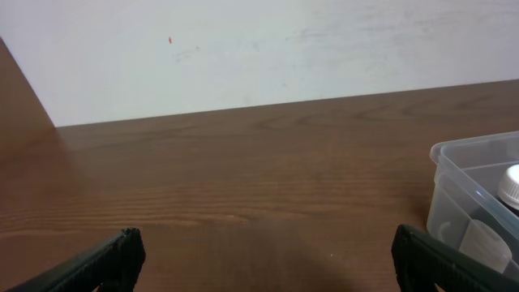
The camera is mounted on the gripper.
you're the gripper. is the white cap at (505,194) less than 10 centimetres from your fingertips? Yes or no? No
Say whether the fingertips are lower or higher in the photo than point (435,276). Higher
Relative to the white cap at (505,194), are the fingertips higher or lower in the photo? Lower
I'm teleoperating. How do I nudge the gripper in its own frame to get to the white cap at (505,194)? Right: 16.8 centimetres / down: 3.6 centimetres / forward: 7.6 centimetres
